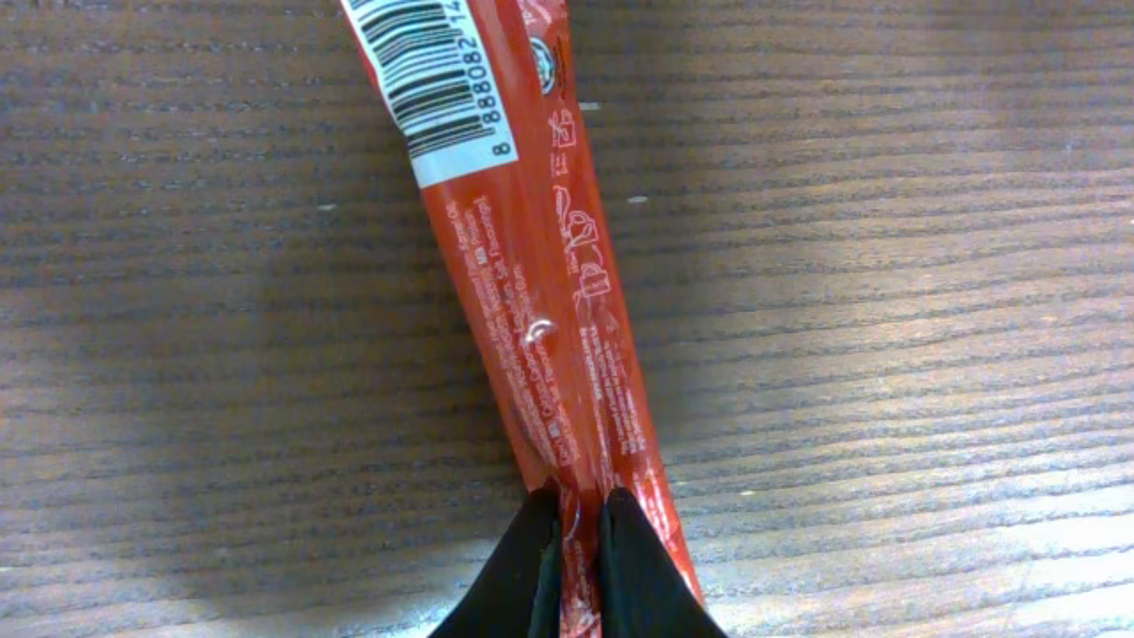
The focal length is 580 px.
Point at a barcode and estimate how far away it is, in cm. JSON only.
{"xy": [419, 36], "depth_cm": 7.2}
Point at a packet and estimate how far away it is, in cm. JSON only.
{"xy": [470, 64], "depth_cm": 7.3}
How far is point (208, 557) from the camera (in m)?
0.09
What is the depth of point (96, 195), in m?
0.09
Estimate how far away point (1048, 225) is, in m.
0.12
